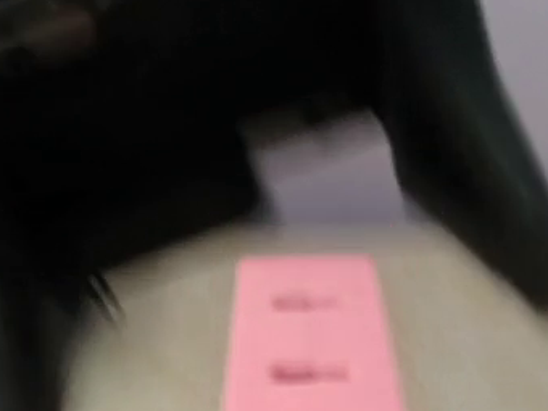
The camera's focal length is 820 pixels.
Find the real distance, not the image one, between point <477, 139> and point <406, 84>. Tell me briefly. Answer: About 0.030 meters, straight-line.
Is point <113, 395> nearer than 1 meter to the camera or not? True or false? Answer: True
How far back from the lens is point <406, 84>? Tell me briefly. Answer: Roughly 0.140 meters.
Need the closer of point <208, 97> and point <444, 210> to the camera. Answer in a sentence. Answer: Point <444, 210> is nearer the lens.
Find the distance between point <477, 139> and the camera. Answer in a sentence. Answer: I'd say 0.114 meters.
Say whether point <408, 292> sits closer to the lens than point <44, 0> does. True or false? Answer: False
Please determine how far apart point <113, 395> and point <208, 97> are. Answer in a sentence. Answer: It comes to 0.447 meters.
